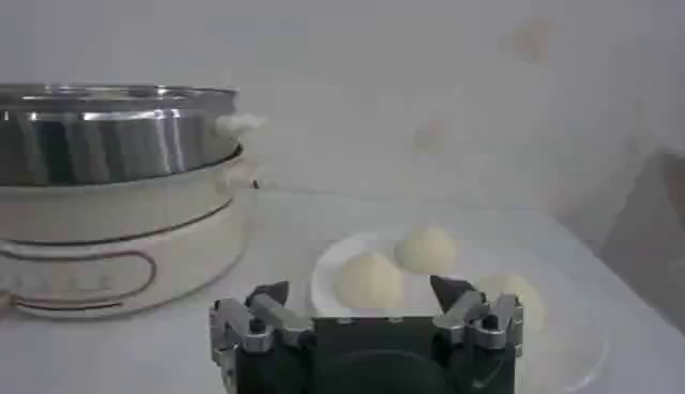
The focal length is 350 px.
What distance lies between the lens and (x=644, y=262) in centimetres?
74.5

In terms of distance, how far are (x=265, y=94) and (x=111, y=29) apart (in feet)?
1.157

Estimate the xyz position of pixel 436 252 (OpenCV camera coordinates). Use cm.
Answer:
(13.0, 7.1, 49.9)

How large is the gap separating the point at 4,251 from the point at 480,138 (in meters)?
0.719

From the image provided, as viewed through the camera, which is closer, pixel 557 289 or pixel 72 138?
pixel 72 138

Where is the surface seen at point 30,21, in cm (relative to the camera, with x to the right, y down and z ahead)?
(-67.1, -38.3, 73.8)

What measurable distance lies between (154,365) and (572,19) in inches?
31.68

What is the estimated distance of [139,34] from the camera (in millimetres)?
715

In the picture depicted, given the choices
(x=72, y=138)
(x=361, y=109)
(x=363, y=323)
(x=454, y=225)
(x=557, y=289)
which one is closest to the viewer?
(x=363, y=323)

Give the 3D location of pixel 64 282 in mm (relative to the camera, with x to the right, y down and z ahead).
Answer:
(-278, 79, 342)

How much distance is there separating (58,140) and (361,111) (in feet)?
1.685

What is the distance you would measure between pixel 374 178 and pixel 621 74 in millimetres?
493

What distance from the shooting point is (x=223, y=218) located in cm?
41.9

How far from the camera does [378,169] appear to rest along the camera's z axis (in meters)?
0.743

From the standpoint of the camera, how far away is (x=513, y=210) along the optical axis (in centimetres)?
70.3

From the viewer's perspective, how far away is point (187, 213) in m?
0.377

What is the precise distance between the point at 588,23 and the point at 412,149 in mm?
372

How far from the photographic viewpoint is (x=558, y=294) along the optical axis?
1.311 ft

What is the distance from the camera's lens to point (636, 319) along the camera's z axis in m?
0.380

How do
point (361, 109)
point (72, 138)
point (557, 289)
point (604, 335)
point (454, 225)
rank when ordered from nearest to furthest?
point (72, 138), point (604, 335), point (557, 289), point (454, 225), point (361, 109)

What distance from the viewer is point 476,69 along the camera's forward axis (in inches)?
25.70

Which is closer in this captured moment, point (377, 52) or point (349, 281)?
point (349, 281)
